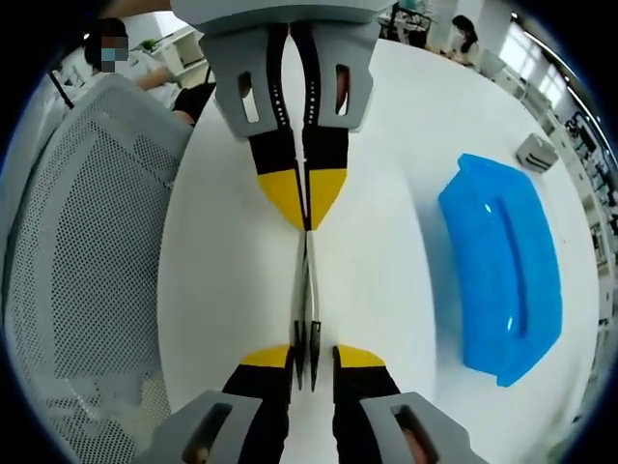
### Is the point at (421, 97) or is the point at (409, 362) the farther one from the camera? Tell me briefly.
The point at (421, 97).

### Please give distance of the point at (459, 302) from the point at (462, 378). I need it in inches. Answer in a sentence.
It's about 2.7 inches.

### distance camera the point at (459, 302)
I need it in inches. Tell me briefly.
Somewhere near 5.1 inches.

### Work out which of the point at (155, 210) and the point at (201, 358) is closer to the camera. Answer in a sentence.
That's the point at (201, 358).

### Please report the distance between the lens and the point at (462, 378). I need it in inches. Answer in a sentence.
It's 4.3 inches away.

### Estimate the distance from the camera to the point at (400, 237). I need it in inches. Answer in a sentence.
It's roughly 5.7 inches from the lens.

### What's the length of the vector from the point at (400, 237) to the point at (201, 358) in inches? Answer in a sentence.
It comes to 7.0 inches.

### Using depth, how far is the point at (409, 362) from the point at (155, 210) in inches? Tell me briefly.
About 11.0 inches apart.

